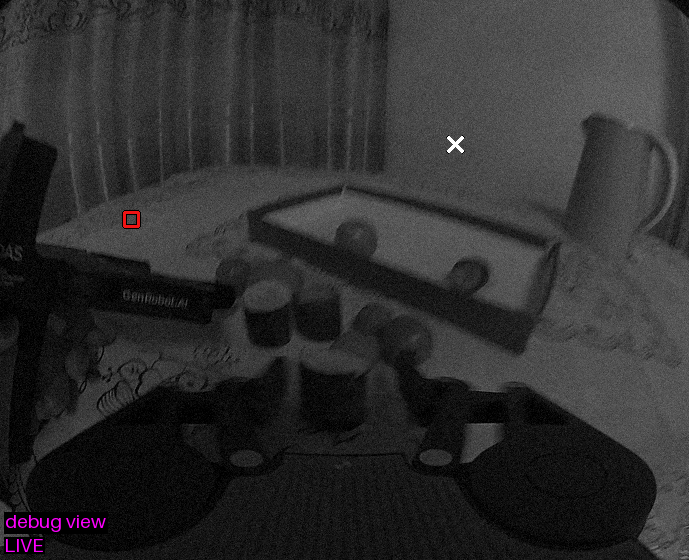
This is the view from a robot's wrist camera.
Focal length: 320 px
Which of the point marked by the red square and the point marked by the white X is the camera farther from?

The point marked by the white X, it's more distant.

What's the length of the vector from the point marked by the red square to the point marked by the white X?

About 111.7 centimeters.

